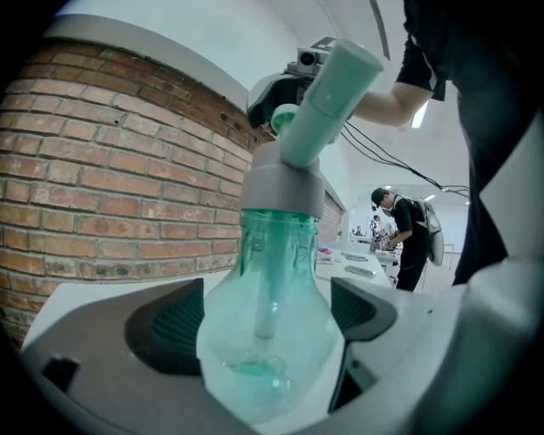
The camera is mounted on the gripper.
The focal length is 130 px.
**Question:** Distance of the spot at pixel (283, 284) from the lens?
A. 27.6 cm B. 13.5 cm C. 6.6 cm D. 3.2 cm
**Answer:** C

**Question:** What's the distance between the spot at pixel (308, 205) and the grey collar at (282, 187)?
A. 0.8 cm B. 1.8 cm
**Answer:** B

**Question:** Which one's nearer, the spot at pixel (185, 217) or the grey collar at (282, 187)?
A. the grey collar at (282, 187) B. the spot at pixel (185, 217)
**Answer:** A

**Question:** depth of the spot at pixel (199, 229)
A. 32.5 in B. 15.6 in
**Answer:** B

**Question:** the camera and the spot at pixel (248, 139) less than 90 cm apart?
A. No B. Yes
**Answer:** B

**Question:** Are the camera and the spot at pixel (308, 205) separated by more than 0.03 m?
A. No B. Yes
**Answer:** B

